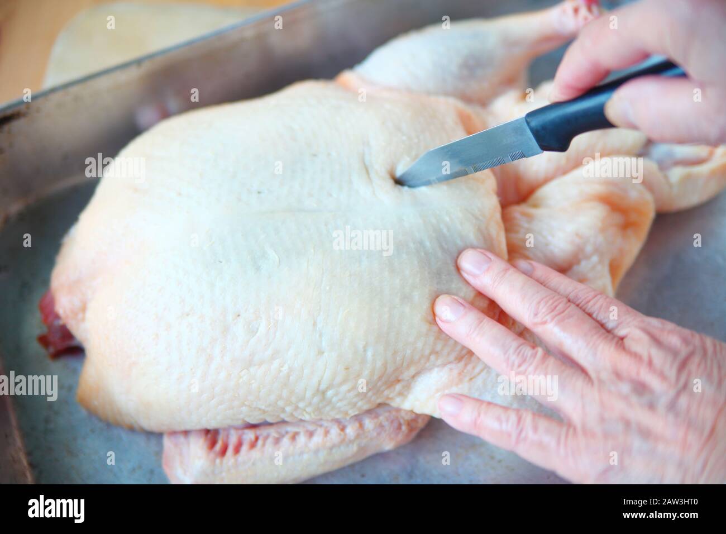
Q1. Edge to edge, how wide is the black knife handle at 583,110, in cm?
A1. 1.8 centimetres

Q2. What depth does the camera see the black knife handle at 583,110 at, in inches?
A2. 16.3 inches

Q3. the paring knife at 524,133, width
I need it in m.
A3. 0.020 metres

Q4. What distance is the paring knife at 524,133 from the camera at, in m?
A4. 0.438 metres

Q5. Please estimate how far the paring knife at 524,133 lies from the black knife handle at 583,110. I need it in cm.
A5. 3.5 centimetres

